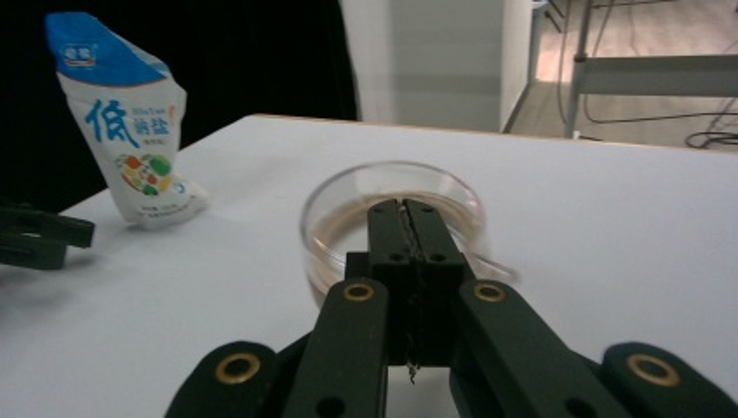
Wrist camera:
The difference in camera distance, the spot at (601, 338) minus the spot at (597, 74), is -1292 millimeters.
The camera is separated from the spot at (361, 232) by 187 millimeters.
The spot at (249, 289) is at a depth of 285 millimeters.
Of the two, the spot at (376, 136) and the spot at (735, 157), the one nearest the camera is the spot at (735, 157).
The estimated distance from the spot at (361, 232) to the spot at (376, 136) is 325 millimeters.
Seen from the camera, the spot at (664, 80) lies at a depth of 1431 millimeters.
